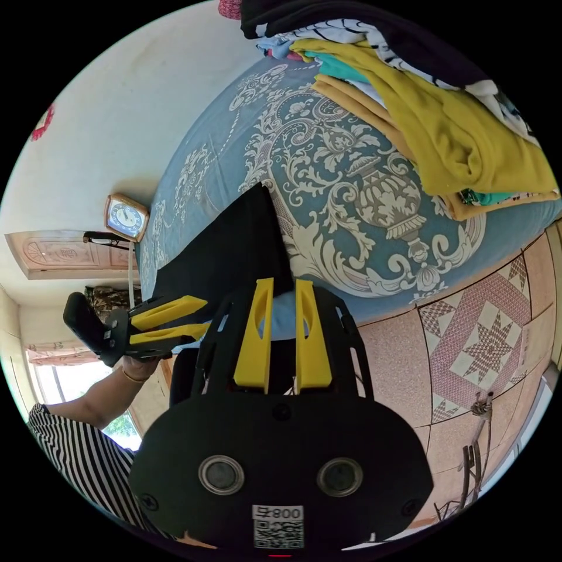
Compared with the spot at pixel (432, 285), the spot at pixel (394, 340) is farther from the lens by 36.9 cm.
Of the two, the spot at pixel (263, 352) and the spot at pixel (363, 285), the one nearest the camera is the spot at pixel (263, 352).
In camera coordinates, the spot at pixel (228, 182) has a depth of 24.3 cm.
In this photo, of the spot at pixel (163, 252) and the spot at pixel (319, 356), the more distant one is the spot at pixel (163, 252).
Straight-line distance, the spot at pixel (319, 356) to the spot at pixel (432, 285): 12.3 cm.
